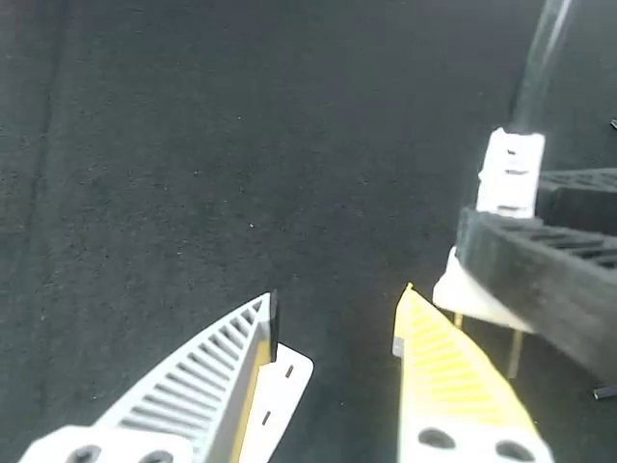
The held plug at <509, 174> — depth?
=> roughly 4.4 in
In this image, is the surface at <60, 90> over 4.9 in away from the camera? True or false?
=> true
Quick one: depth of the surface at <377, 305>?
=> roughly 9.4 in
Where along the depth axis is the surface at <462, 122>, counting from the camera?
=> roughly 12.7 in
